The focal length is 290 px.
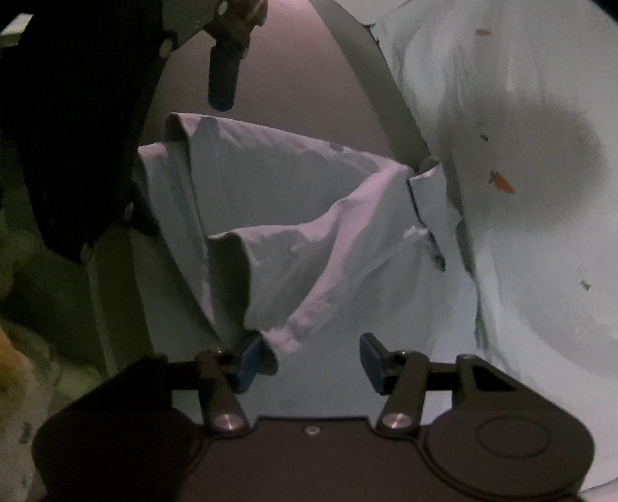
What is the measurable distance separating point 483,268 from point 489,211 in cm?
13.9

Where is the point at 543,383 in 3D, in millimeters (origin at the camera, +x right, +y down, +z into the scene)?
(582, 299, 509)

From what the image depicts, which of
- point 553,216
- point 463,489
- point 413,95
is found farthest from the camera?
point 413,95

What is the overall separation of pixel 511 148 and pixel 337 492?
74.2 centimetres

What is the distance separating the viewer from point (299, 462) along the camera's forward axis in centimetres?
4.3

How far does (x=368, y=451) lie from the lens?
4.6 centimetres

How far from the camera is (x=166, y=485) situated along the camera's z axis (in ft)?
0.107

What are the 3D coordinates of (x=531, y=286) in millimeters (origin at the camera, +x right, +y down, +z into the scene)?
(507, 48, 528)

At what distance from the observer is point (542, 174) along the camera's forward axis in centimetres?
47.6

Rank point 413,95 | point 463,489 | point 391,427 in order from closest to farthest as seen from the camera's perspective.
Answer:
point 463,489 < point 391,427 < point 413,95

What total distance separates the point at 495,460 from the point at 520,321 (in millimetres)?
700

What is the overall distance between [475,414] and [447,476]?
0.020 meters

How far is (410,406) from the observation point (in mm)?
60

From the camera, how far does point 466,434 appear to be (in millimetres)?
46

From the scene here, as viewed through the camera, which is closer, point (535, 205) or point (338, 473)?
point (338, 473)

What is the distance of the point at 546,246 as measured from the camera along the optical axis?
19.47 inches

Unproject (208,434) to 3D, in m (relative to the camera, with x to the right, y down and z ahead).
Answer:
(-0.022, 0.035, 0.050)

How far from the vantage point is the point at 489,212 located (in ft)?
1.939

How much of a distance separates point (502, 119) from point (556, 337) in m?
0.541

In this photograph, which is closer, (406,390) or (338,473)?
(338,473)

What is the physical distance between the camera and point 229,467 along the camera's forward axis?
4.0 cm

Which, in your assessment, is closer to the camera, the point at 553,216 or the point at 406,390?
the point at 406,390

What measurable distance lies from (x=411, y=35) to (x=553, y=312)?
855 millimetres
